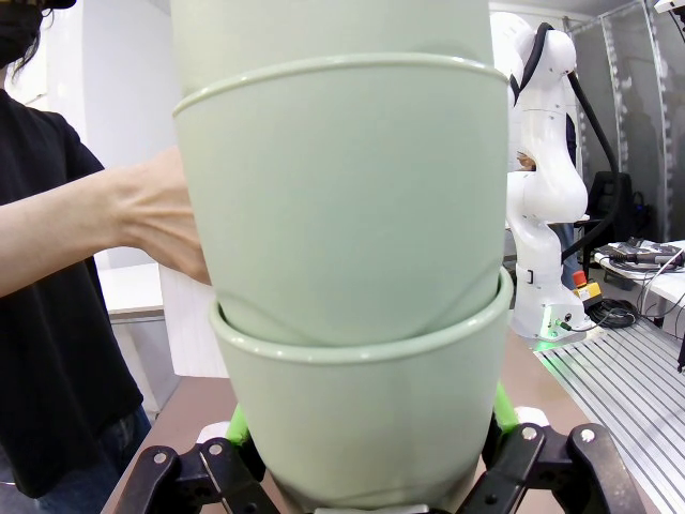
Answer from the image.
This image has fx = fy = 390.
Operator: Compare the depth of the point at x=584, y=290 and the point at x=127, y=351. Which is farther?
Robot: The point at x=127, y=351.
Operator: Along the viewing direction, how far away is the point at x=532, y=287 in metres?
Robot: 0.855 m.
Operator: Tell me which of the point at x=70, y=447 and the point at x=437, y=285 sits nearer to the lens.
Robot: The point at x=437, y=285.
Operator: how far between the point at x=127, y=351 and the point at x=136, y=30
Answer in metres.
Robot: 2.067 m.
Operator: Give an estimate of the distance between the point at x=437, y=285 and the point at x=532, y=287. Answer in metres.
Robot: 0.895 m.
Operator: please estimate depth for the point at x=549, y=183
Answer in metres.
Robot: 0.725 m.
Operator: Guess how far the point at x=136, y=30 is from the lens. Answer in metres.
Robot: 2.020 m.
